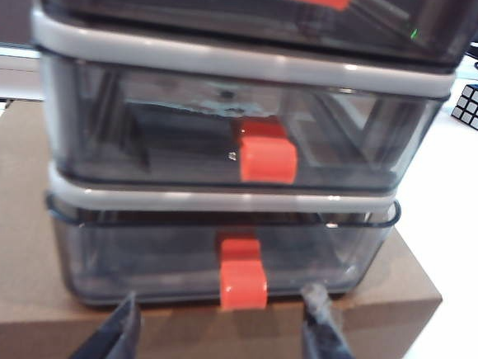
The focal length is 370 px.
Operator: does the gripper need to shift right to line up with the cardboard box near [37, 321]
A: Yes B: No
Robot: B
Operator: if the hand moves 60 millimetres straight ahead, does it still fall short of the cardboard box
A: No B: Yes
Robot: A
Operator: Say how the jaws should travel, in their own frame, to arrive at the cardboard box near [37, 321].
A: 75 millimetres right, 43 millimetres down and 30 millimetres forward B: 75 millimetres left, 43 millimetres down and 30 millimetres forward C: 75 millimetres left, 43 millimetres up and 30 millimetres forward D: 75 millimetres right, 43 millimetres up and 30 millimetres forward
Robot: B
